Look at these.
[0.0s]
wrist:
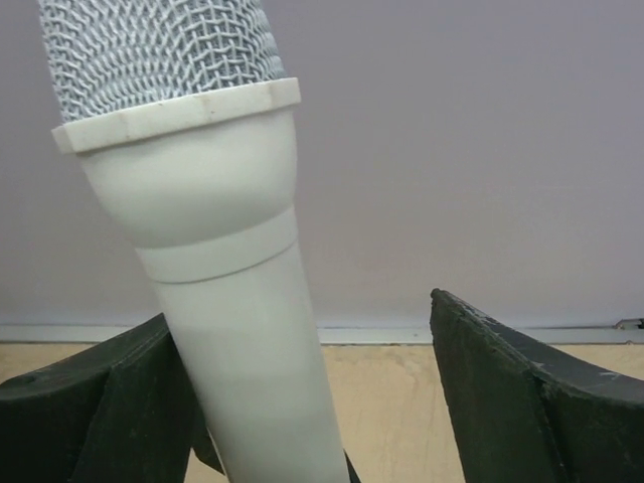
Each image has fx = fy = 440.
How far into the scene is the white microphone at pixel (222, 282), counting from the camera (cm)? 9.9 centimetres
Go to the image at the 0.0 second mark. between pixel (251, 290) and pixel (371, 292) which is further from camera pixel (371, 292)
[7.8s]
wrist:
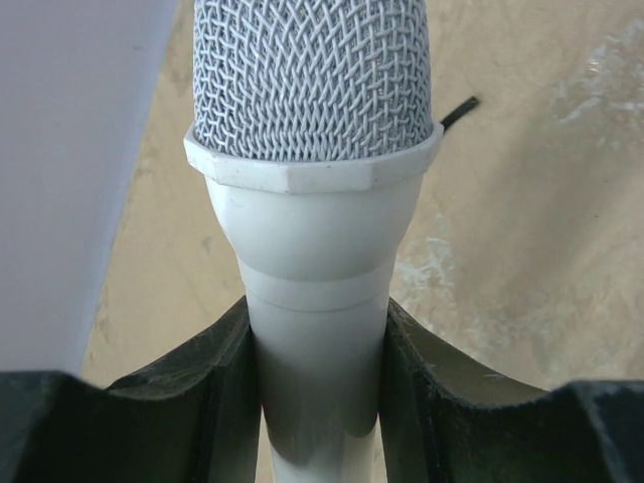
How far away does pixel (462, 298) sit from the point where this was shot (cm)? 21.5 centimetres
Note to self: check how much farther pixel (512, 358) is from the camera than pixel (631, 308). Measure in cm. 3.3 centimetres
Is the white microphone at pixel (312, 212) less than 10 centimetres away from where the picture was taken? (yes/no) yes
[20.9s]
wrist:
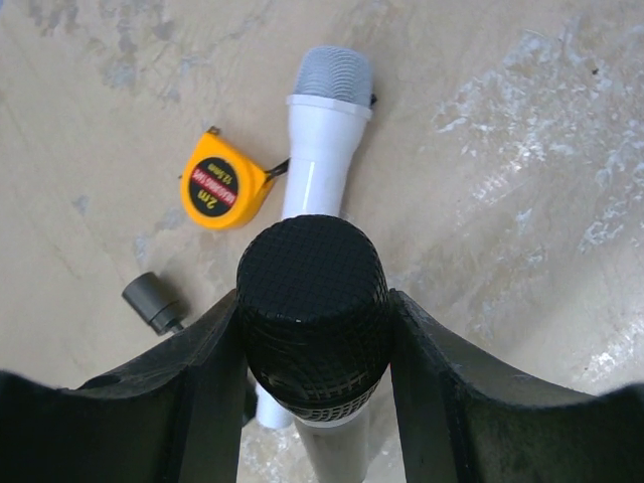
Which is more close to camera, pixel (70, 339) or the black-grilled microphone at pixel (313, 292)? the black-grilled microphone at pixel (313, 292)
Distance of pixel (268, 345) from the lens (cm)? 11.8 centimetres
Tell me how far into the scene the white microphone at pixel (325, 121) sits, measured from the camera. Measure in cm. 23.5 centimetres
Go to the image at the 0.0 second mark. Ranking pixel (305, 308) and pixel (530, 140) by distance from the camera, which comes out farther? pixel (530, 140)
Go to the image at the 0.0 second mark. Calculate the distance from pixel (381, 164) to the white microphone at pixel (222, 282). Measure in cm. 28.4 centimetres
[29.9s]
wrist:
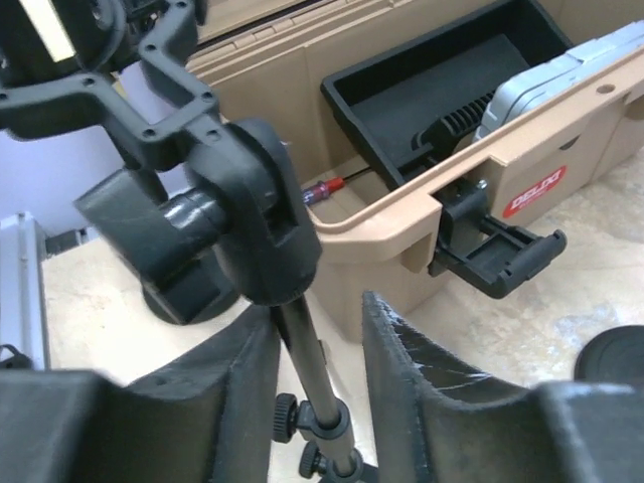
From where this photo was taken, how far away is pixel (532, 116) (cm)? 27.4 centimetres
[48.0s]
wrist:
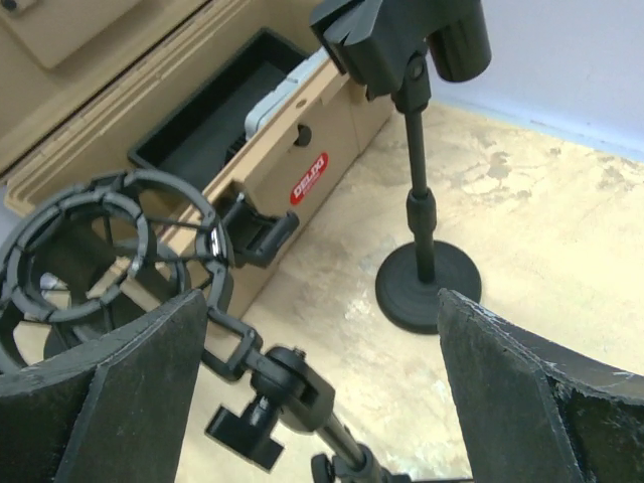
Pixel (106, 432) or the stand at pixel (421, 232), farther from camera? the stand at pixel (421, 232)
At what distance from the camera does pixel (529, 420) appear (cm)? 8.2 centimetres
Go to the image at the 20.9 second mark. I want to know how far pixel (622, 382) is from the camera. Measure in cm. 23.0 centimetres
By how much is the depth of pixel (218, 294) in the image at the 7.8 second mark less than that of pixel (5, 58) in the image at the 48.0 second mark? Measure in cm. 7.9 centimetres
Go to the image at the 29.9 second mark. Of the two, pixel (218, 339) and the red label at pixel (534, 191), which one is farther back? the red label at pixel (534, 191)
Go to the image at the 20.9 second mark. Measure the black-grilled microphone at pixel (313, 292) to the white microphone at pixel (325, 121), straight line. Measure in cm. 14.2 centimetres
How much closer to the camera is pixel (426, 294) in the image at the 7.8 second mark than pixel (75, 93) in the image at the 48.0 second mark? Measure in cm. 27.2 centimetres
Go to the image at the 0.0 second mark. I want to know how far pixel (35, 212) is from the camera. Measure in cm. 39.1 centimetres
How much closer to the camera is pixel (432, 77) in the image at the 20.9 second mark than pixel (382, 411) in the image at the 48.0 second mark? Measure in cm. 14.6 centimetres
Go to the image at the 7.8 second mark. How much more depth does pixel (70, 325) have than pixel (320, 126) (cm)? 54.9 centimetres
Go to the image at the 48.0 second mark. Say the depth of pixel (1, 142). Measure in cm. 46.5 centimetres
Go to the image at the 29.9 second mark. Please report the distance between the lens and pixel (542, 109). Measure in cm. 27.6 centimetres
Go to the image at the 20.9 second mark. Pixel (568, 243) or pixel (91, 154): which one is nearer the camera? pixel (568, 243)
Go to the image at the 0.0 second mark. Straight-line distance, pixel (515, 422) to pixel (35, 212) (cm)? 43.1 centimetres
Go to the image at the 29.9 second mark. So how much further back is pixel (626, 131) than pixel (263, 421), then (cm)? 29.2 centimetres
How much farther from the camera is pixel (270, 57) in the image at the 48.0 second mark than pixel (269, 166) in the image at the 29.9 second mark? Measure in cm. 53.8 centimetres
